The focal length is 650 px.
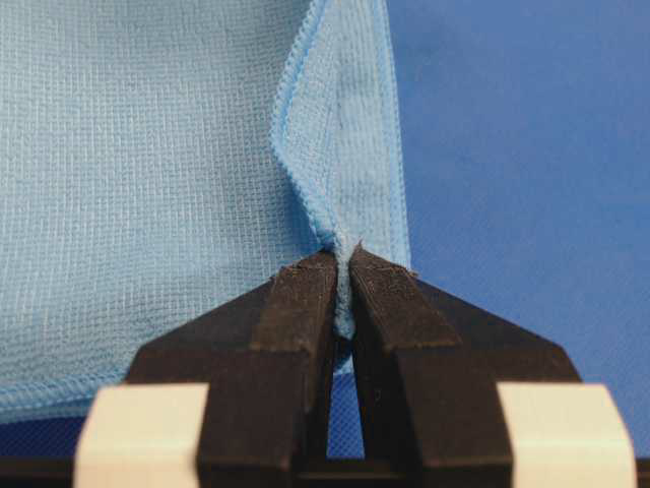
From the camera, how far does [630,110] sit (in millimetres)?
220

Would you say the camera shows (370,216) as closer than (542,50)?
Yes

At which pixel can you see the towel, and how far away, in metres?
(153, 154), 0.192 metres

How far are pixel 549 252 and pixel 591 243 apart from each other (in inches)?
0.58

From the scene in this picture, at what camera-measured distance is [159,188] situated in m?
0.190

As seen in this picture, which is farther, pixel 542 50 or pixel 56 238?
pixel 542 50

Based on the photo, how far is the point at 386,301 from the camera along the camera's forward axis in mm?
110

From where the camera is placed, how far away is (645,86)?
0.223 m

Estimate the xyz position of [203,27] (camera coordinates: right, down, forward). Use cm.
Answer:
(-3.4, -6.5, 19.8)

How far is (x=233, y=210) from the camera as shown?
0.618ft

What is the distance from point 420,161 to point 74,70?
11.0 cm

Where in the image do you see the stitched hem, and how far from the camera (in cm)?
(343,265), 14.8 cm

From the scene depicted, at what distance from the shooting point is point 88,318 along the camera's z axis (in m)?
0.179

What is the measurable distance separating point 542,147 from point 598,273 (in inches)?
1.75

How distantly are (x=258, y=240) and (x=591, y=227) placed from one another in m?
0.107

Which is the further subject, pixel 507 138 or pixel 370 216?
pixel 507 138

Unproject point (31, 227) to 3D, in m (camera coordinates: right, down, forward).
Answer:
(-0.081, -0.004, 0.185)

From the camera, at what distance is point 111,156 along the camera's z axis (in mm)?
191

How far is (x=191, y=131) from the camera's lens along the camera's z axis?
0.193 m
